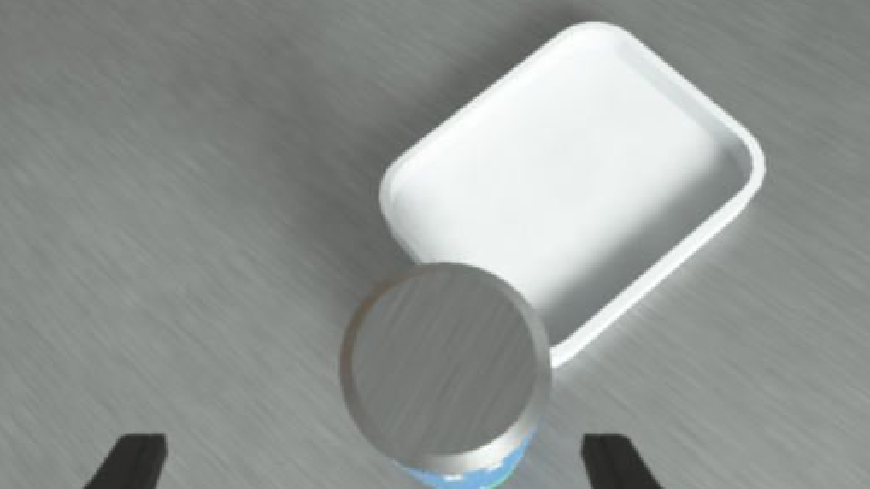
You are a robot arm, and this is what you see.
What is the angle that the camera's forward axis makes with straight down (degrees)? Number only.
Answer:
20
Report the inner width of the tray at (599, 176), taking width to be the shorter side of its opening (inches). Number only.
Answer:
4
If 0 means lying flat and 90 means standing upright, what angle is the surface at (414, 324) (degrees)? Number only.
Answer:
0
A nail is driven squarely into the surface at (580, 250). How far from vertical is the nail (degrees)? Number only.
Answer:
0
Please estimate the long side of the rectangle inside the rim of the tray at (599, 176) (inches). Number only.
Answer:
5
